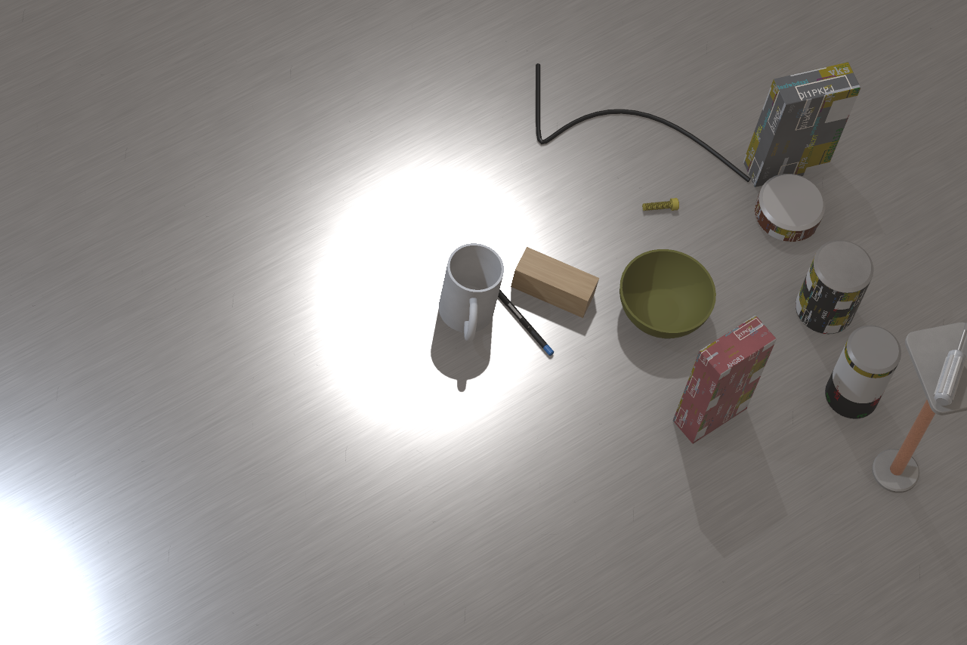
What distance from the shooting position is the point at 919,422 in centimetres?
324.7

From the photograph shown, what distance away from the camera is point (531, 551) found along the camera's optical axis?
325.7 cm

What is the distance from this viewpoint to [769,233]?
3.51 metres

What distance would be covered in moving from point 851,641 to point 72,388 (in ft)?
3.14

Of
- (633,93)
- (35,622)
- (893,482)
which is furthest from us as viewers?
(633,93)

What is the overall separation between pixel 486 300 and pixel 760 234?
0.40 m

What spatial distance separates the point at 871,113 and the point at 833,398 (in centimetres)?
44.8

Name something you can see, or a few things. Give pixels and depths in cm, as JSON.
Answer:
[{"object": "mug", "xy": [471, 288], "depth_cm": 342.0}, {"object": "bolt", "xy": [662, 205], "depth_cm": 350.7}]

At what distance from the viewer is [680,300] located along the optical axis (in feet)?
11.31

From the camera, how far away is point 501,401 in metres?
3.35

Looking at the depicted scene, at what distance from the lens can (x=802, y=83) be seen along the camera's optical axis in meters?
3.41

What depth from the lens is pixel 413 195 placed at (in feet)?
11.43

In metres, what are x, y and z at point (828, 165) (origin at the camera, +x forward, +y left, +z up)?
(3.568, -0.440, 0.200)

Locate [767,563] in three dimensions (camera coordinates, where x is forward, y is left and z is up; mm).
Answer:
(3287, -334, -283)

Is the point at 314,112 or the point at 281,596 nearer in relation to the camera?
the point at 281,596

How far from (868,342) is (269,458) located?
720mm

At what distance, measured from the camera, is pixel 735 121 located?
3.60 meters

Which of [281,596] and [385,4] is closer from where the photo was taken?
[281,596]
